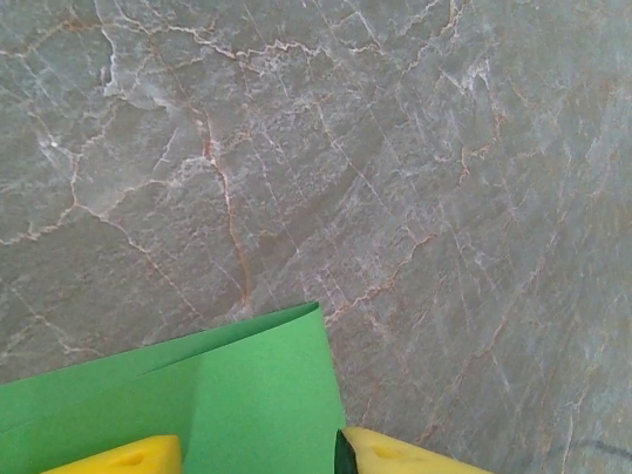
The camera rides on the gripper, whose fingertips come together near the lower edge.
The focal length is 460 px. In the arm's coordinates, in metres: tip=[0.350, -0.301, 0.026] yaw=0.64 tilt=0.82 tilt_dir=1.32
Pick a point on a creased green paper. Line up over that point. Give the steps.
Creased green paper: at (258, 399)
Spot straight below the gripper: (221, 438)
Error right in the image ≈ 0.010 m
Error up in the image ≈ 0.007 m
Image right, in the arm's axes = (cos(yaw), sin(yaw)) = (cos(0.64), sin(0.64)) = (0.802, 0.597)
Image up, in the arm's axes = (-sin(yaw), cos(yaw)) = (-0.597, 0.802)
Move = error right × image right + error up × image up = 0.010 × (0.802, 0.597) + 0.007 × (-0.597, 0.802) = (0.004, 0.012) m
Goal = tip + move = (0.350, -0.301) + (0.004, 0.012) = (0.354, -0.289) m
Distance to move = √(0.004² + 0.012²) = 0.013 m
Already lined up (within 0.02 m)? 0.013 < 0.02, so yes
